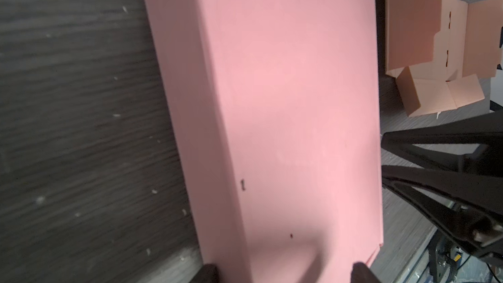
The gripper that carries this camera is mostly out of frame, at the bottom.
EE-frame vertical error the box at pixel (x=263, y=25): up: 8.8cm
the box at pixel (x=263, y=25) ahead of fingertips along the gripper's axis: 2.6cm
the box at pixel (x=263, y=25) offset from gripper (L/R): left: 0.5cm
